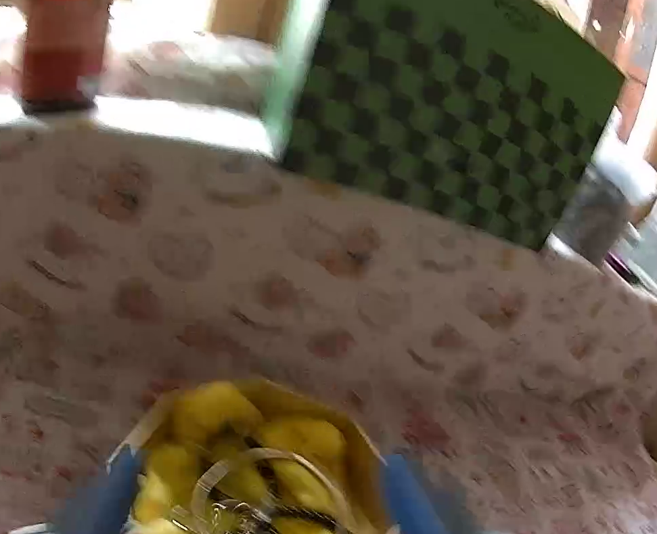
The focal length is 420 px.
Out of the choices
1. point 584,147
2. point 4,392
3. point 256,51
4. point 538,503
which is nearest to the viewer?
point 4,392

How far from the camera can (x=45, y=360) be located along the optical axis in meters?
0.209

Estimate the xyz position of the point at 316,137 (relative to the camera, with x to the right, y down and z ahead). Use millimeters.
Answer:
(-4, -59, 183)

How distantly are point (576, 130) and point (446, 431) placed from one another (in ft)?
0.735

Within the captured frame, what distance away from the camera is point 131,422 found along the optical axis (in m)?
0.199

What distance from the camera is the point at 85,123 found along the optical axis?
181mm

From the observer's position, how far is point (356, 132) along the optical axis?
18.5 centimetres

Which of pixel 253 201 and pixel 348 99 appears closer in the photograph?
pixel 348 99

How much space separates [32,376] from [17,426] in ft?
0.128

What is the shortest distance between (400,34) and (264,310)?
0.178 m

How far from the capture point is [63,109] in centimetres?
18.7

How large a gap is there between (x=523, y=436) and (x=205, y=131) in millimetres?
329

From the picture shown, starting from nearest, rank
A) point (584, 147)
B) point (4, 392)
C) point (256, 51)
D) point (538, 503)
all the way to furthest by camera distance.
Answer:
point (4, 392) → point (584, 147) → point (538, 503) → point (256, 51)

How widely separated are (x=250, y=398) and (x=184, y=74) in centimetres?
22.9

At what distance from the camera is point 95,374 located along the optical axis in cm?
21.6

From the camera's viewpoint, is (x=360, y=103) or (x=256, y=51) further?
(x=256, y=51)

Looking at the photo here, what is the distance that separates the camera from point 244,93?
28.4 centimetres

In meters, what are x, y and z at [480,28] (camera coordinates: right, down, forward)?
(0.074, -0.113, 0.163)

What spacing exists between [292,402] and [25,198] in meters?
0.187

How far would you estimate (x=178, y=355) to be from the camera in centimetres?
25.7

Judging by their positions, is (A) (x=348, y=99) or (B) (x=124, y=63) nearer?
(A) (x=348, y=99)

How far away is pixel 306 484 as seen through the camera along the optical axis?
17.0 centimetres

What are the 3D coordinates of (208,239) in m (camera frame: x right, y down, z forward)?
(-0.066, -0.016, 0.224)
